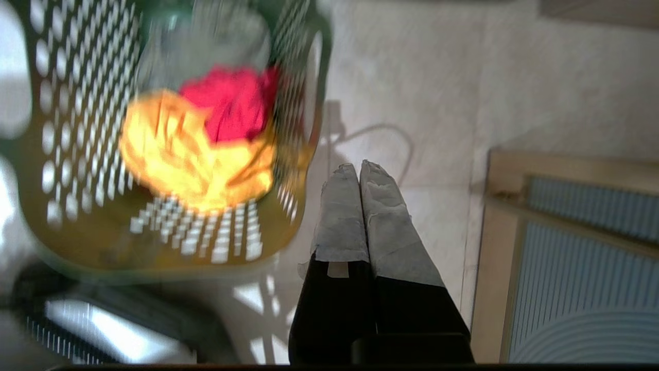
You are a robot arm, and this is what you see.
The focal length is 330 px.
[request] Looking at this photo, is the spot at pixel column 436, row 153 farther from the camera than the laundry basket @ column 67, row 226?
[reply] yes
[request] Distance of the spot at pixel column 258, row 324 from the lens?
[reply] roughly 0.682m
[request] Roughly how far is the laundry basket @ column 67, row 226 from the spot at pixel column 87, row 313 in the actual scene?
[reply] roughly 0.114m
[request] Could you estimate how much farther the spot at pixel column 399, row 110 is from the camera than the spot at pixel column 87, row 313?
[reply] roughly 0.341m
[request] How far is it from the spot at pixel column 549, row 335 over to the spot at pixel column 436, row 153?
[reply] roughly 0.429m
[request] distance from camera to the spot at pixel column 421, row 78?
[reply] roughly 0.733m
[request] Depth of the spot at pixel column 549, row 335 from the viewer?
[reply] roughly 0.633m
